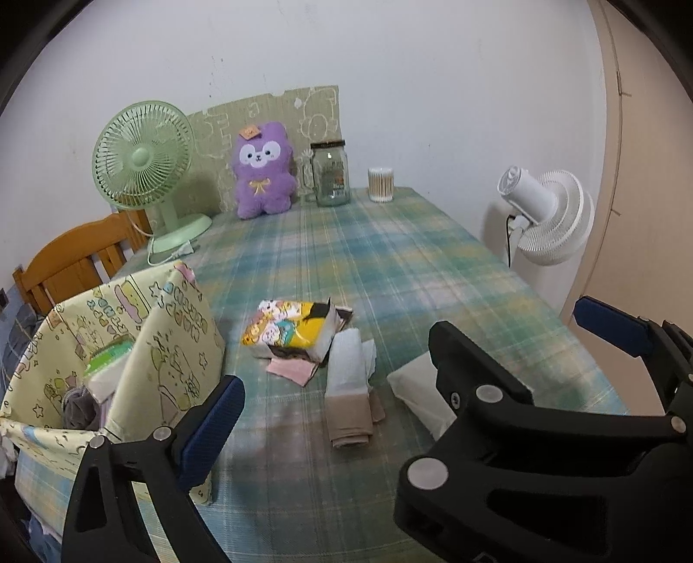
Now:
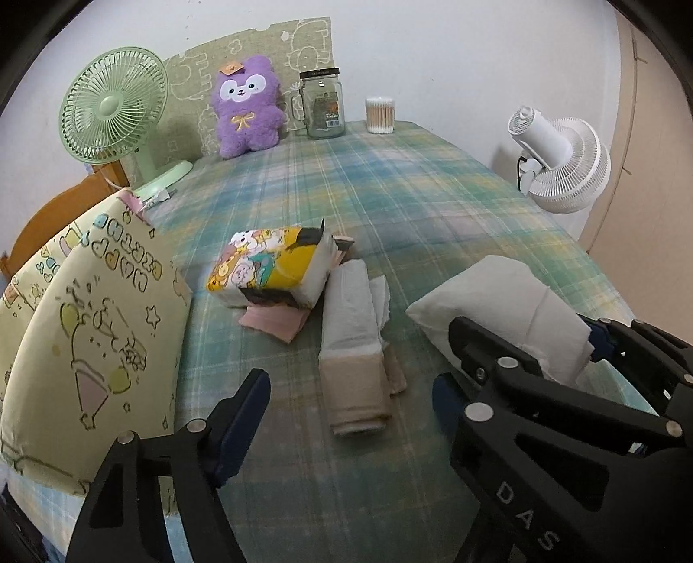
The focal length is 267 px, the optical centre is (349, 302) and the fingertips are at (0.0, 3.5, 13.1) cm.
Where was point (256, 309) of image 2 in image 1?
[278, 361]
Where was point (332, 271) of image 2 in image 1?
[335, 336]
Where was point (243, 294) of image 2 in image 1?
[270, 349]
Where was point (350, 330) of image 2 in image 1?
[346, 377]
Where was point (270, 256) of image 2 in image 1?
[291, 324]
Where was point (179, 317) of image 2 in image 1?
[217, 361]
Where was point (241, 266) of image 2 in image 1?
[269, 329]
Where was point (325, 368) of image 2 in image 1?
[328, 402]
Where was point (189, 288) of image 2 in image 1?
[223, 340]
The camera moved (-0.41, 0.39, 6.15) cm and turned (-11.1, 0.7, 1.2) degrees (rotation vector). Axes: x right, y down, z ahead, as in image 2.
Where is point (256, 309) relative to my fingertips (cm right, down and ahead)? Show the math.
In image 1: (278, 361)
Lens distortion: small
With the camera's turn undone = (278, 361) rotated by (11.1, -0.7, -1.2) degrees = (277, 310)
Parallax in x = 277 - 256 = 21 px
Pixels from centre = 277 - 349 = -72 px
Depth = (focal length * move right - pixels from centre * move ahead) / parallax = (267 * (-0.41) - (-72) * 6.15) / 21 = (-109.47 - (-442.8)) / 21 = 333.33 / 21 = 15.9 cm
Right of the camera: about -5.8 cm
Down from the camera: about 0.4 cm
Offset = (right, down, depth) - fingertips = (-5.8, 0.4, 15.9) - (0.0, 3.5, 13.1) = (-5.8, -3.1, 2.8) cm
Between the fingers? no
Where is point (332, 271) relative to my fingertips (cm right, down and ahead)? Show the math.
In image 1: (335, 336)
Lens distortion: small
With the camera's turn undone = (335, 336) rotated by (11.1, -0.7, -1.2) degrees = (332, 284)
Parallax in y = 284 - 271 = 13 px
Pixels from centre = 284 - 302 = -18 px
Depth = (focal length * move down - pixels from centre * move ahead) / parallax = (267 * 0.39 - (-18) * 6.15) / 13 = (104.13 - (-110.7)) / 13 = 214.83 / 13 = 16.5 cm
Right of the camera = (x - centre x) * depth / focal length = (332 - 349) * 16.5 / 267 = -1.1 cm
Down from the camera = (y - centre y) * depth / focal length = (271 - 302) * 16.5 / 267 = -1.9 cm
Offset = (right, down, depth) - fingertips = (-1.1, -1.9, 16.5) - (0.0, 3.5, 13.1) = (-1.1, -5.4, 3.4) cm
Between the fingers? no
